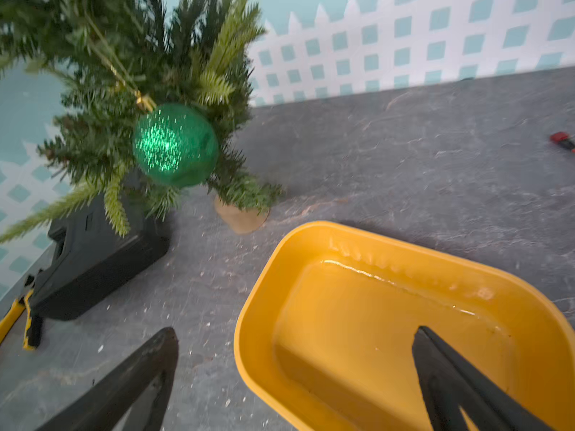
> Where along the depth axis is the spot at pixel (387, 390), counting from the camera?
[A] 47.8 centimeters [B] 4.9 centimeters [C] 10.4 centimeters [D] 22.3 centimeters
[D] 22.3 centimeters
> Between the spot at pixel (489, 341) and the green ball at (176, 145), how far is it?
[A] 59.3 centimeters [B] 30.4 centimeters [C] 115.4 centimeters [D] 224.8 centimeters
[B] 30.4 centimeters
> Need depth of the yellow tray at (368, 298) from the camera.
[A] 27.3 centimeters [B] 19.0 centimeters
[A] 27.3 centimeters
